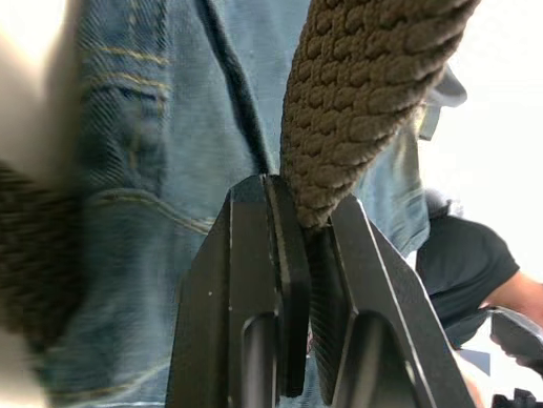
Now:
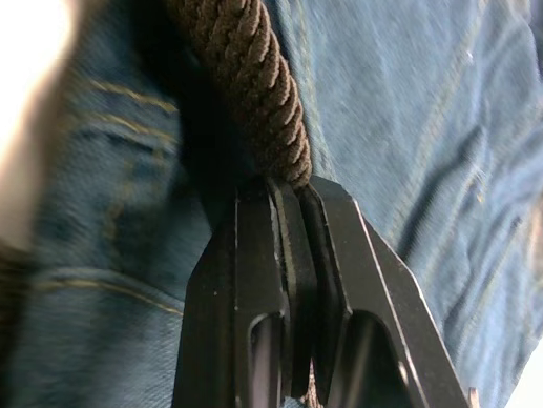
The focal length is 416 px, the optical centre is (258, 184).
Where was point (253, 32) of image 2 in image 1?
moved
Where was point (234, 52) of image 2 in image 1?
moved
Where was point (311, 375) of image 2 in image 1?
on the gripper
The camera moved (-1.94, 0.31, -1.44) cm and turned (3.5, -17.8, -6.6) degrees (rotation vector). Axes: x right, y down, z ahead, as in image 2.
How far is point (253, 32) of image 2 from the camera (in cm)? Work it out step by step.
Same point in image 1: it moved, so can't triangulate
Estimated depth ≈ 6.8 cm
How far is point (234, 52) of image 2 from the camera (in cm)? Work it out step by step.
Same point in image 1: it moved, so can't triangulate
Estimated depth ≈ 7.2 cm
